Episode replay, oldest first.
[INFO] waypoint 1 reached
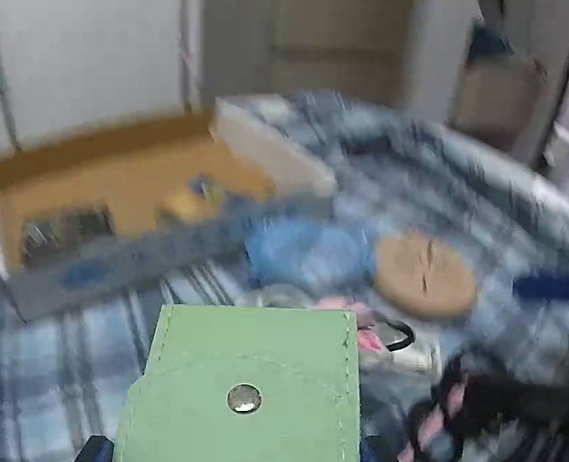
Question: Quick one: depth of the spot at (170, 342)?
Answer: Around 0.4 feet.

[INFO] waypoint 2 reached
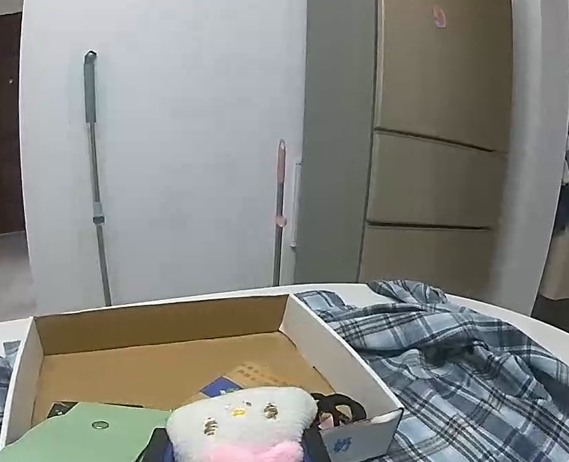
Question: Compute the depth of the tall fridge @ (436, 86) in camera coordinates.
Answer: Around 3.6 feet.

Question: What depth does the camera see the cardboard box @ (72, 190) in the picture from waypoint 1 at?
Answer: Around 1.1 feet.

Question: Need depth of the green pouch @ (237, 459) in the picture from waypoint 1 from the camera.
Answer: Around 0.3 feet.

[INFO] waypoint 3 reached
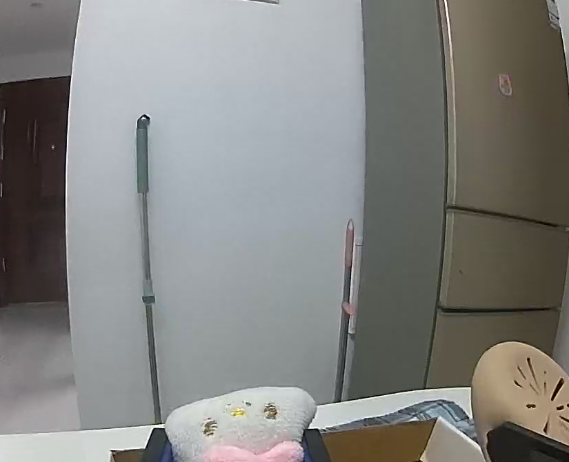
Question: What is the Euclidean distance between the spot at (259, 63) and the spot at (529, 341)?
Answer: Around 3.9 feet.

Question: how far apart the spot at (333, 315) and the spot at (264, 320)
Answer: Around 0.8 feet.

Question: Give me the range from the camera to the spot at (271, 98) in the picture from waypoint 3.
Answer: Around 4.4 feet.

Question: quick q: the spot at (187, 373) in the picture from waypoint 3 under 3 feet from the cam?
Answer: No.

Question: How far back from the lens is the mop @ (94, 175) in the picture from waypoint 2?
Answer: Around 4.1 feet.

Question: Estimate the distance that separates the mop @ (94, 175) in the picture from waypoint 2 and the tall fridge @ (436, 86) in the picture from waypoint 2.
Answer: Around 3.5 feet.

